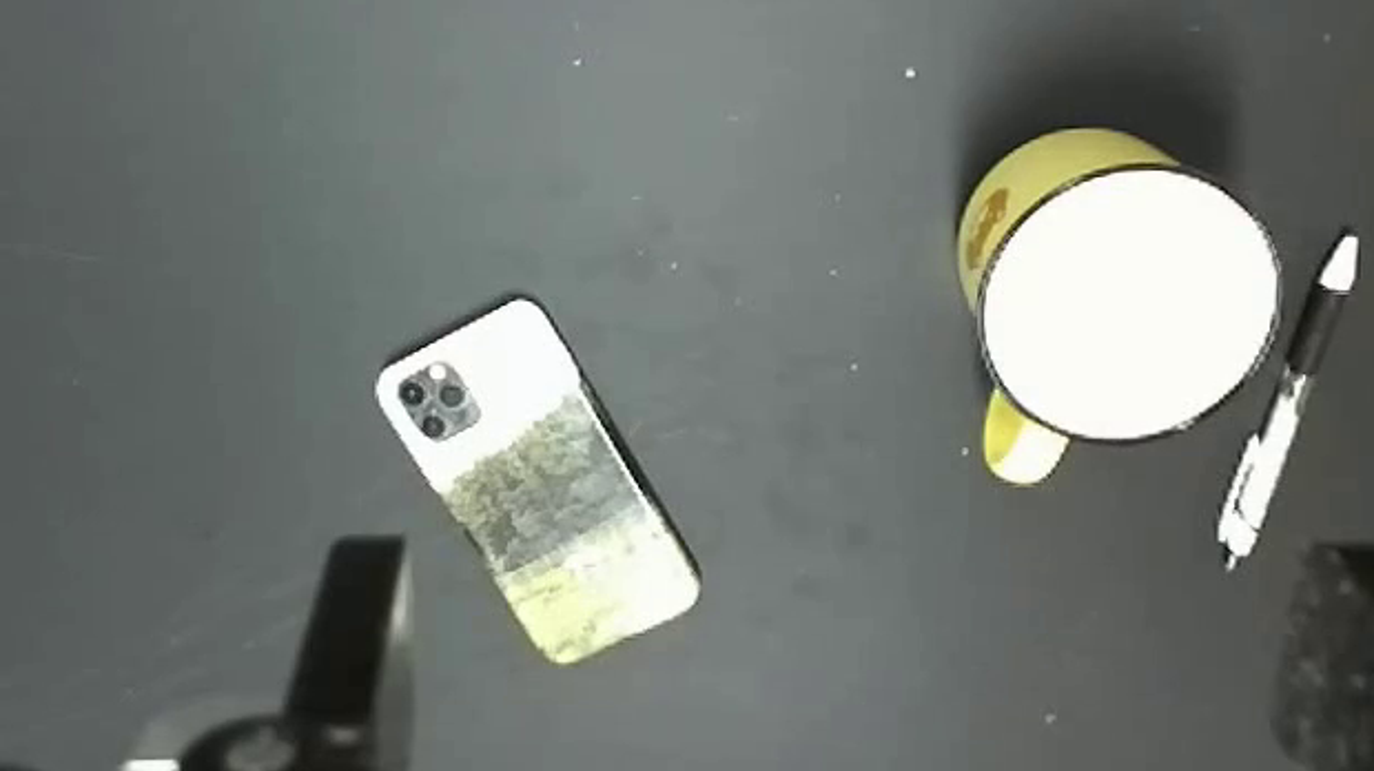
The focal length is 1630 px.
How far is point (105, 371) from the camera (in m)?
0.659
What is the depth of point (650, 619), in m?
0.675
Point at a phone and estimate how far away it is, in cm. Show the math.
Position in the image: (544, 481)
Edge pixels: (448, 332), (627, 638)
Apparent span = √((627 - 448)² + (638 - 332)²) = 355 px
Physical span ≈ 15.0 cm
Depth = focal length × physical span / apparent span = 1630 × 15.0 / 355 = 68.9 cm
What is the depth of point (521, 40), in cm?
59.7
